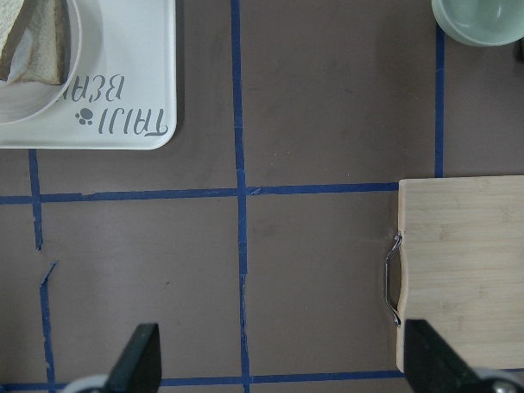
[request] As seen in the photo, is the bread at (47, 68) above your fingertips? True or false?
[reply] True.
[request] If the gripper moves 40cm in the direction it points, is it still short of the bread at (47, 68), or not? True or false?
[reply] false
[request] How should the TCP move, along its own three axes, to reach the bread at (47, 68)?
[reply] Move the gripper 23.7cm left, 16.1cm up and 29.7cm forward.
